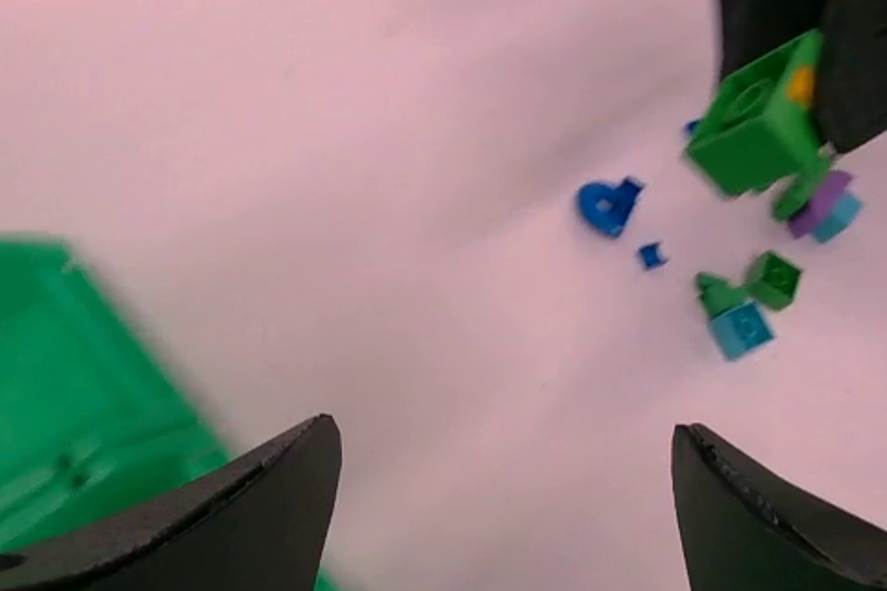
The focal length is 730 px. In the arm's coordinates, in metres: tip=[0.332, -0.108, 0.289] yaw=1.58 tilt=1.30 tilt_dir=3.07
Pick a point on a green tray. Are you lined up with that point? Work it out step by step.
Green tray: pixel (67, 427)
Spot straight below the gripper: (371, 570)
Offset right in the picture ≈ -0.162 m
Offset up in the picture ≈ 0.062 m
Picture right, in the arm's axes = (cos(yaw), sin(yaw)) = (cos(1.58), sin(1.58)) = (-0.009, 1.000)
Picture up, in the arm's axes = (-sin(yaw), cos(yaw)) = (-1.000, -0.009)
Move = offset right × picture right + offset up × picture up = -0.162 × (-0.009, 1.000) + 0.062 × (-1.000, -0.009) = (-0.061, -0.163) m
Target = tip + move = (0.332, -0.108) + (-0.061, -0.163) = (0.271, -0.271) m
Length of the move = √((-0.061)² + (-0.163)²) = 0.174 m
Lined up (within 0.02 m)? 0.174 ≥ 0.02, so no
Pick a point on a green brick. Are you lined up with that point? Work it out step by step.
Green brick: pixel (775, 279)
Spot straight below the gripper: (371, 570)
Offset right in the picture ≈ 0.268 m
Offset up in the picture ≈ 0.216 m
Picture right, in the arm's axes = (cos(yaw), sin(yaw)) = (cos(1.58), sin(1.58)) = (-0.009, 1.000)
Picture up, in the arm's axes = (-sin(yaw), cos(yaw)) = (-1.000, -0.009)
Move = offset right × picture right + offset up × picture up = 0.268 × (-0.009, 1.000) + 0.216 × (-1.000, -0.009) = (-0.218, 0.266) m
Target = tip + move = (0.332, -0.108) + (-0.218, 0.266) = (0.114, 0.158) m
Length of the move = √((-0.218)² + 0.266²) = 0.344 m
Lined up (within 0.02 m)? 0.344 ≥ 0.02, so no
